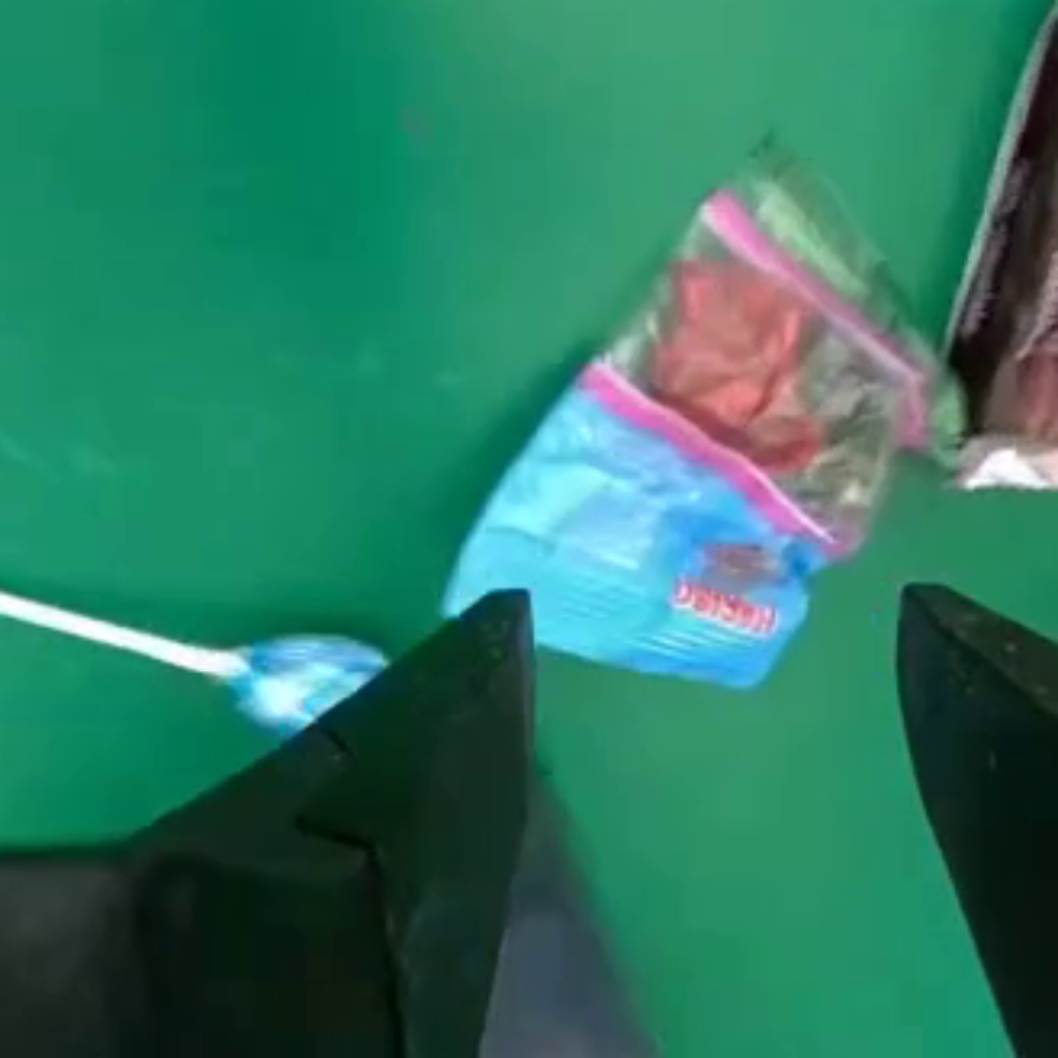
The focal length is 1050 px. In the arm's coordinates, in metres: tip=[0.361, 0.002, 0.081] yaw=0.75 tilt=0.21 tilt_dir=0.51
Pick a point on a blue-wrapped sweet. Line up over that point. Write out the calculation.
Blue-wrapped sweet: pixel (664, 448)
Spot straight below the gripper: (588, 425)
Error right in the image ≈ 0.014 m
Error up in the image ≈ -0.006 m
Image right, in the arm's axes = (cos(yaw), sin(yaw)) = (cos(0.75), sin(0.75)) = (0.732, 0.682)
Image up, in the arm's axes = (-sin(yaw), cos(yaw)) = (-0.682, 0.732)
Move = error right · image right + error up · image up = 0.014 · (0.732, 0.682) + (-0.006) · (-0.682, 0.732) = (0.014, 0.005) m
Goal = tip + move = (0.361, 0.002) + (0.014, 0.005) = (0.375, 0.007) m
Distance to move = √(0.014² + 0.005²) = 0.015 m
Lined up before moving (within 0.02 m)? 0.015 < 0.02, so yes
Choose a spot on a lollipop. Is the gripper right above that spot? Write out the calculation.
Lollipop: pixel (300, 676)
Spot straight below the gripper: (588, 425)
Error right in the image ≈ -0.050 m
Error up in the image ≈ -0.041 m
Image right, in the arm's axes = (cos(yaw), sin(yaw)) = (cos(0.75), sin(0.75)) = (0.732, 0.682)
Image up, in the arm's axes = (-sin(yaw), cos(yaw)) = (-0.682, 0.732)
Move = error right · image right + error up · image up = -0.050 · (0.732, 0.682) + (-0.041) · (-0.682, 0.732) = (-0.009, -0.064) m
Goal = tip + move = (0.361, 0.002) + (-0.009, -0.064) = (0.352, -0.062) m
Distance to move = √((-0.009)² + (-0.064)²) = 0.065 m
Lined up (within 0.02 m)? 0.065 ≥ 0.02, so no
